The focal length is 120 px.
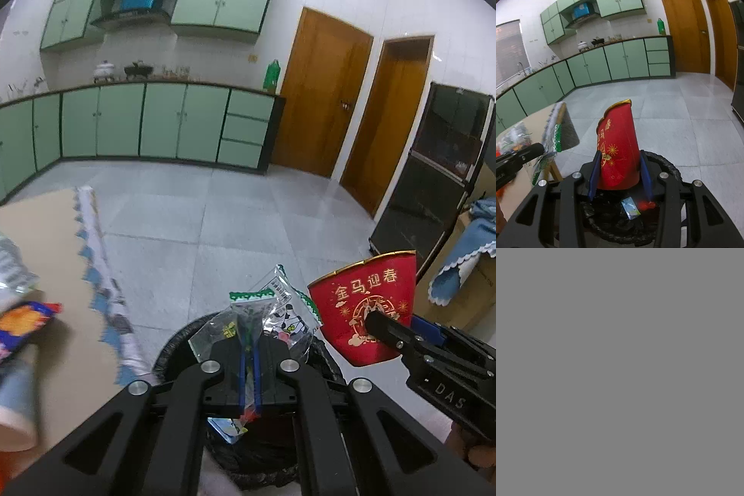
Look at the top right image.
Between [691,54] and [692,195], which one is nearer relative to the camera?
[692,195]

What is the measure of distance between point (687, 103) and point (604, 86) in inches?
58.61

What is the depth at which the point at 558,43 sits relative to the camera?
2210 mm

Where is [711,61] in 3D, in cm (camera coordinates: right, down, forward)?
(187.2, -130.5, 159.9)

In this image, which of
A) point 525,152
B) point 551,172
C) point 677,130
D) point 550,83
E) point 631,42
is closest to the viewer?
point 525,152

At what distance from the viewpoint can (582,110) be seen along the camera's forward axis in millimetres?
1502

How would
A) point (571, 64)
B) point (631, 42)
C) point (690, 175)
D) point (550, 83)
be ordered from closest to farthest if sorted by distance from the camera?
1. point (690, 175)
2. point (631, 42)
3. point (550, 83)
4. point (571, 64)

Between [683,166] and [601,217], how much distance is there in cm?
53.9

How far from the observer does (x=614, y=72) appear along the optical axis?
6.614ft

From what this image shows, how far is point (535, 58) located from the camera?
174.4cm

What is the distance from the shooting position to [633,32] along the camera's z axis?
1.788m

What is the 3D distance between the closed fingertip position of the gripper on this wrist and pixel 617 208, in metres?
0.435

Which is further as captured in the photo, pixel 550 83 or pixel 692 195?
pixel 550 83

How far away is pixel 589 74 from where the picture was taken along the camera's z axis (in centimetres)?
216.2

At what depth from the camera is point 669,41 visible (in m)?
1.356

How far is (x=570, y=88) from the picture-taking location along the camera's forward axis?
7.568 feet

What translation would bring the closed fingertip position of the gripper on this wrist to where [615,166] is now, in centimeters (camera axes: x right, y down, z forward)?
(-0.6, -0.1, -3.2)

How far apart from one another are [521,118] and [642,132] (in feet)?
5.678

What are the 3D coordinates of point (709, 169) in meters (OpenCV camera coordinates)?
(0.542, 0.275, 0.517)

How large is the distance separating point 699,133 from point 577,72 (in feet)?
7.909

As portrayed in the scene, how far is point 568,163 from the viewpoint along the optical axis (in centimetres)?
82.5

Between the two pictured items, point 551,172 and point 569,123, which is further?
point 569,123

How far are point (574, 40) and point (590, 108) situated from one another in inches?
81.12

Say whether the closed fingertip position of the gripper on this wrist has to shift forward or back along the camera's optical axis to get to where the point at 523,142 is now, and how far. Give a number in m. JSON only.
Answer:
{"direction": "forward", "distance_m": 0.113}

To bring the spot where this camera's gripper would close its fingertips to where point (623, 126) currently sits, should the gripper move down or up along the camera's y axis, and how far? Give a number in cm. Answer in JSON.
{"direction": "up", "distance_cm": 3.6}

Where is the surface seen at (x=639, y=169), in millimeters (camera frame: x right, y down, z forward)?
(19, 44, 104)

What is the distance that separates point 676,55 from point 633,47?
951 millimetres
